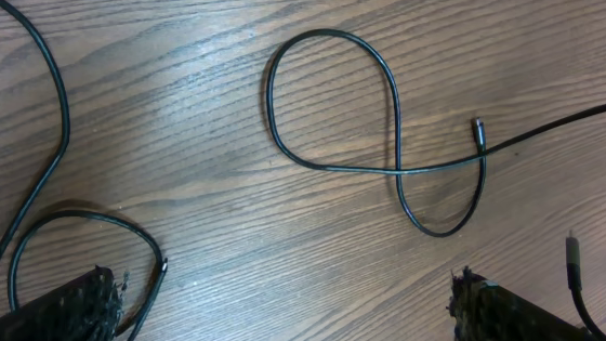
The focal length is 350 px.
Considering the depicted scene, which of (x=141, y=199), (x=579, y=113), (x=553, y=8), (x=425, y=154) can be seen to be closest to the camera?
(x=141, y=199)

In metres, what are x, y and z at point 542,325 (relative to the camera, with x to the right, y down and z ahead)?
(0.046, 0.030, 0.068)

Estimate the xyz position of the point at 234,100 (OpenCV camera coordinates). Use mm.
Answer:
(-54, -55, 274)

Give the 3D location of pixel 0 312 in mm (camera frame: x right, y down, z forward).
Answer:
(-213, 100, 239)

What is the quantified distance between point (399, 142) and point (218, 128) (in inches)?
6.70

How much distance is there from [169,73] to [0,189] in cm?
13.7

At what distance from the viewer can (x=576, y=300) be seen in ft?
1.672

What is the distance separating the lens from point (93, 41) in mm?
230

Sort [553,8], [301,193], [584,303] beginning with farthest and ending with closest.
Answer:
1. [584,303]
2. [553,8]
3. [301,193]

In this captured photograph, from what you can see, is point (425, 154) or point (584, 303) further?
point (584, 303)

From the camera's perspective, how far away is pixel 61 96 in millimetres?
227

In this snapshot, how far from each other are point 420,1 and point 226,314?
331 millimetres

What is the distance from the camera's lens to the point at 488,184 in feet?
1.314

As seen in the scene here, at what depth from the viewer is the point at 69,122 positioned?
233mm

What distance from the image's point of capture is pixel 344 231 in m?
0.338

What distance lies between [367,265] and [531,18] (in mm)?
315

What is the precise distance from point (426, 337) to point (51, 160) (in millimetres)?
412

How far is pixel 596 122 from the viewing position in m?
0.454

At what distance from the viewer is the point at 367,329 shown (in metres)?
0.373

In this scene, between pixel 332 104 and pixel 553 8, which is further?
pixel 553 8

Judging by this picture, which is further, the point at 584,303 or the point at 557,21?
the point at 584,303

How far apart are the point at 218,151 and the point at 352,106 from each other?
0.410 ft

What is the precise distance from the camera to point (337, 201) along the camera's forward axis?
32.8cm
